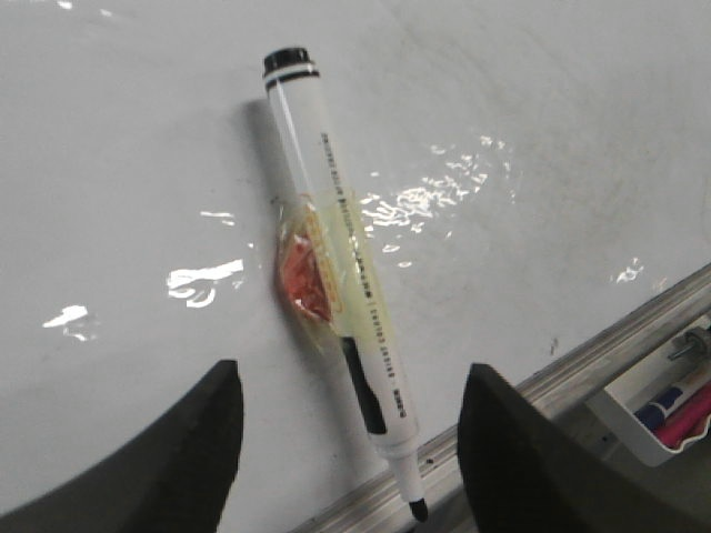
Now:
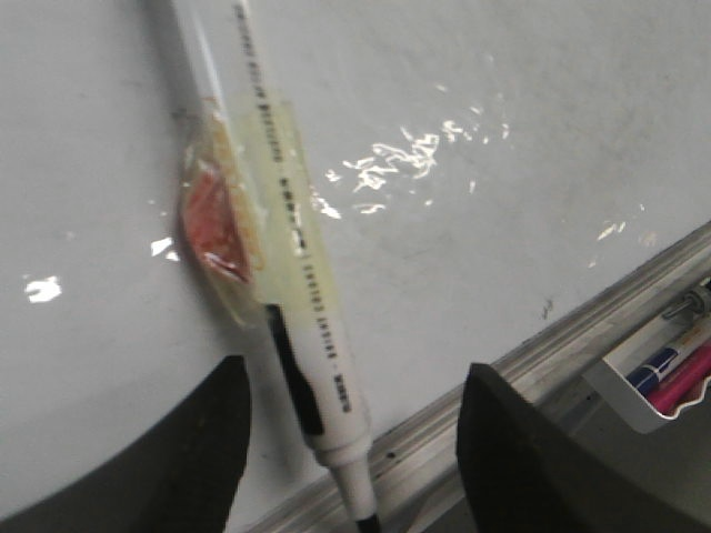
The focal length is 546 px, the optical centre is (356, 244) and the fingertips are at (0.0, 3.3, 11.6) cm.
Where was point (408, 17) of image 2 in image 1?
[433, 119]
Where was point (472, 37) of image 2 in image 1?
[483, 129]
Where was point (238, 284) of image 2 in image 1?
[321, 322]
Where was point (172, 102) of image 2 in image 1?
[270, 192]
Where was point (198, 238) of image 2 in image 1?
[291, 289]
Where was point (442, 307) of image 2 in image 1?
[467, 342]
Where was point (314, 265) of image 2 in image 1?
[378, 309]
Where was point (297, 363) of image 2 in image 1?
[366, 380]
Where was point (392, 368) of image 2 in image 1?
[430, 390]
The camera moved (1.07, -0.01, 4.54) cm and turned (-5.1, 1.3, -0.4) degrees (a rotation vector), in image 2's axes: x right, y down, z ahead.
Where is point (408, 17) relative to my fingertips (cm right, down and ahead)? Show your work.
In image 1: (433, 119)
Lens distortion: small
With the camera's turn undone = (433, 119) rotated by (5.1, -1.3, 0.4) degrees = (423, 68)
Parallax in y = 68 - 17 = 51 px
Pixels from centre = 68 - 244 = -176 px
Depth = (focal length * move down - pixels from centre * move ahead) / parallax = (546 * (-0.01) - (-176) * 4.54) / 51 = (-5.46 - (-799.04)) / 51 = 793.58 / 51 = 15.6 cm
Right of the camera = (x - centre x) * depth / focal length = (408 - 356) * 15.6 / 546 = 1.5 cm
Down from the camera = (y - centre y) * depth / focal length = (17 - 244) * 15.6 / 546 = -6.5 cm
From the fingertips = (right, down, depth) - fingertips = (1.5, -6.5, 15.6) - (0.0, 3.3, 11.6) = (1.5, -9.8, 4.0) cm
Between the fingers? no
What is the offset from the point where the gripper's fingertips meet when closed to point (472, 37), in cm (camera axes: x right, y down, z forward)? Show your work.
In image 1: (483, 129)
Lens distortion: small
With the camera's turn undone = (483, 129) rotated by (5.1, -1.3, 0.4) degrees = (474, 79)
Parallax in y = 79 - 37 = 42 px
Pixels from centre = 79 - 244 = -165 px
Depth = (focal length * move down - pixels from centre * move ahead) / parallax = (546 * (-0.01) - (-165) * 4.54) / 42 = (-5.46 - (-749.1)) / 42 = 743.64 / 42 = 17.7 cm
Right of the camera = (x - centre x) * depth / focal length = (472 - 356) * 17.7 / 546 = 3.8 cm
Down from the camera = (y - centre y) * depth / focal length = (37 - 244) * 17.7 / 546 = -6.7 cm
From the fingertips = (right, down, depth) - fingertips = (3.8, -6.7, 17.7) - (0.0, 3.3, 11.6) = (3.8, -10.0, 6.1) cm
Between the fingers? no
